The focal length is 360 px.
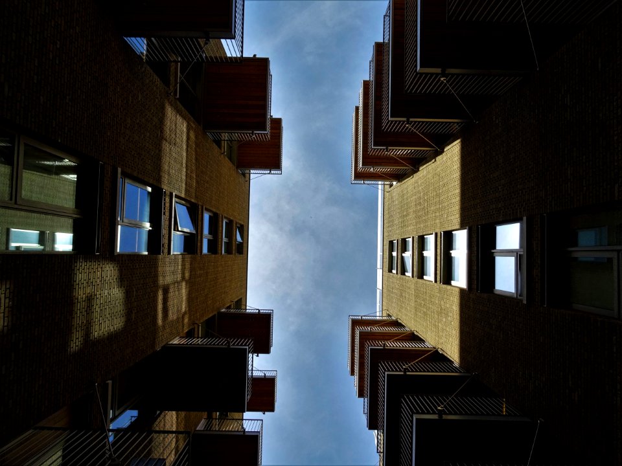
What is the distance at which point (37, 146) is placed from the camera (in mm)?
5715

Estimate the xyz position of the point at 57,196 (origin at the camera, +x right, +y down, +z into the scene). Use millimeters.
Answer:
(-4484, -647, 6383)

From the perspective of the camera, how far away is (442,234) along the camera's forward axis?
13.0 metres

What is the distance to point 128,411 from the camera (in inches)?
407

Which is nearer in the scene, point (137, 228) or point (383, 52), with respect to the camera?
point (137, 228)

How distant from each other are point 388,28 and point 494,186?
23.8 ft

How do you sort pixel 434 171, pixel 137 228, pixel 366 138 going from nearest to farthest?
pixel 137 228 < pixel 434 171 < pixel 366 138

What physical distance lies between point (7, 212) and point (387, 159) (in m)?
15.4

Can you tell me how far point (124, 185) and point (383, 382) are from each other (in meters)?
9.71

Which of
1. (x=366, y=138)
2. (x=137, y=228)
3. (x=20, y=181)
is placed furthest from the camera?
(x=366, y=138)

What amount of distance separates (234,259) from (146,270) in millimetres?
10103

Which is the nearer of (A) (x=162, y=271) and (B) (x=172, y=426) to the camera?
(A) (x=162, y=271)

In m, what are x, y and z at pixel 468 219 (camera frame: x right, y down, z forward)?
(4.78, -0.42, 10.98)

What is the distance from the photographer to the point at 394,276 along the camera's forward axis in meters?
19.9

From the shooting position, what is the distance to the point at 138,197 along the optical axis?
29.6 ft

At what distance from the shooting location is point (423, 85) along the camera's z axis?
33.9 feet

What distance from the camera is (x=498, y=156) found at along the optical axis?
9492mm

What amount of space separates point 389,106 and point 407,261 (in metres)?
8.88

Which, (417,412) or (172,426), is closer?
(417,412)

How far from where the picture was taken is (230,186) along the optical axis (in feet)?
60.3

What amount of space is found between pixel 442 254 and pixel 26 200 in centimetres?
1159

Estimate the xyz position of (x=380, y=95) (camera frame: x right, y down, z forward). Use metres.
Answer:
(2.99, -5.90, 15.48)

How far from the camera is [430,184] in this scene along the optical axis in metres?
14.6
